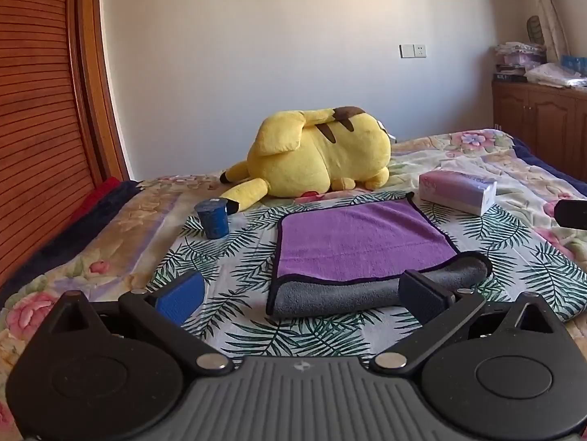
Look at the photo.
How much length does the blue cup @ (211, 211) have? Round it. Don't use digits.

eight centimetres

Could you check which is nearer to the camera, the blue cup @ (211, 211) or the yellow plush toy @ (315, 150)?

the blue cup

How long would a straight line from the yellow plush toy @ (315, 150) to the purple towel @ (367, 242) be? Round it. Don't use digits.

thirty-four centimetres

